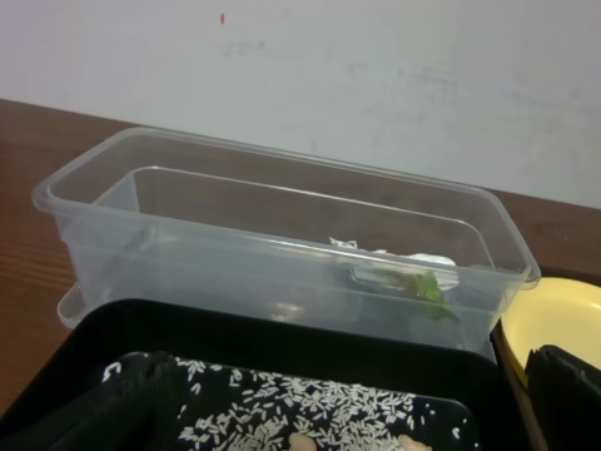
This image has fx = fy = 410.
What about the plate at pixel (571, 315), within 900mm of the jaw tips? yes
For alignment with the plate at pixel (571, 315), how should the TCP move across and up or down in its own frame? right 209mm, then down 172mm
